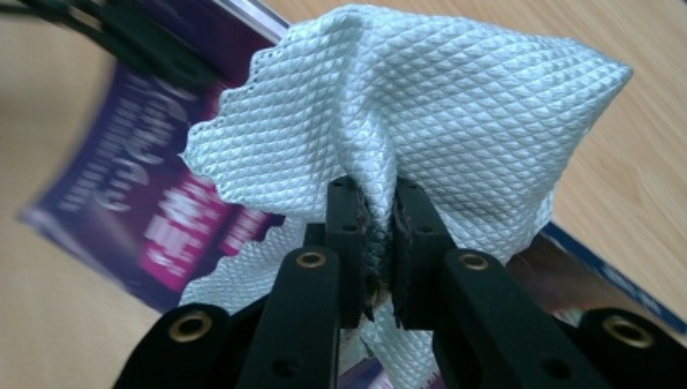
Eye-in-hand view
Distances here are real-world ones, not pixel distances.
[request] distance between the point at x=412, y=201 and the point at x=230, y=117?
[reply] 2.3 inches.
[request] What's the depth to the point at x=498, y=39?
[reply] 3.4 inches.
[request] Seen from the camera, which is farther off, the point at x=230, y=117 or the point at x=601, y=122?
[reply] The point at x=601, y=122.
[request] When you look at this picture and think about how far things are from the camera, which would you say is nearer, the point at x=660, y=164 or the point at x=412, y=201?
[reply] The point at x=412, y=201.
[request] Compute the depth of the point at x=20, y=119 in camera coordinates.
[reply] 10.2 inches.
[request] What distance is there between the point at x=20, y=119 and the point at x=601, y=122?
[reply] 17.3 inches.
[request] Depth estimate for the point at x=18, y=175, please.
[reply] 9.6 inches.
